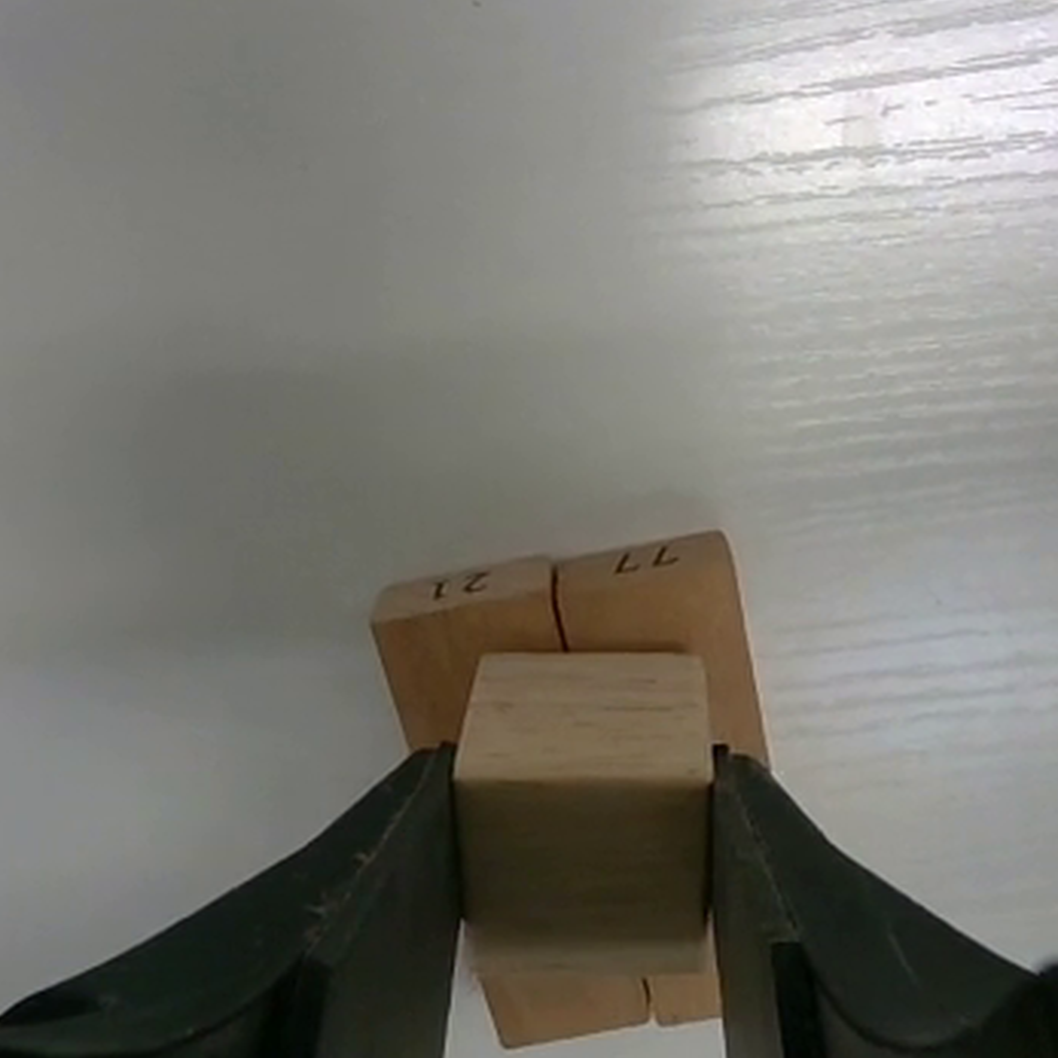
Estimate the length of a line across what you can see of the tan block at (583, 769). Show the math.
Real size ~ 3.9 cm
Edges: (583, 657), (583, 971)
Size in the image = 971 - 657 = 314 px
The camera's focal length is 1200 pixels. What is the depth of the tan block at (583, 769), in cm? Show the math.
Distance from the camera = focal length * real size / size in the image = 1200 * 3.9 / 314 = 14.9 cm
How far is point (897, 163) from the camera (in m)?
0.152
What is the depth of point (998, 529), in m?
0.171
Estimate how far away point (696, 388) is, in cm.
16.2
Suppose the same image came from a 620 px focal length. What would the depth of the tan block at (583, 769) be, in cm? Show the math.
Distance from the camera = focal length * real size / size in the image = 620 * 3.9 / 314 = 7.7 cm
